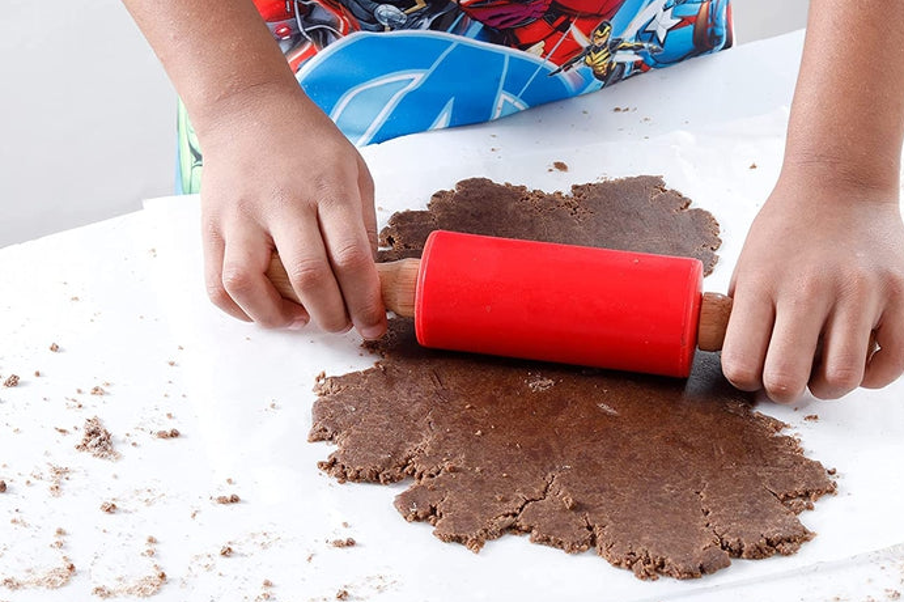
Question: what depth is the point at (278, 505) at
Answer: 0.687 m.

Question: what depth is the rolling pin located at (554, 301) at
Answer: 0.723 m.

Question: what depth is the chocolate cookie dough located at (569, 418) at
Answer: 0.720 m.

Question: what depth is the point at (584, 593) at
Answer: 0.658 m.

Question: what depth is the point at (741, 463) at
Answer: 0.705 m.

